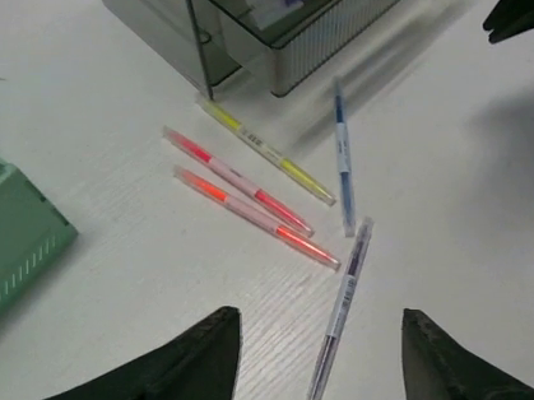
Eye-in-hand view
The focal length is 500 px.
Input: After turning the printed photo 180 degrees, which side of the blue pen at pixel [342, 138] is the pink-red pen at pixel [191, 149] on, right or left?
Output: right
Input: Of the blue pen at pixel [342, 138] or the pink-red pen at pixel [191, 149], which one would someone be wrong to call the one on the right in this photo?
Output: the pink-red pen
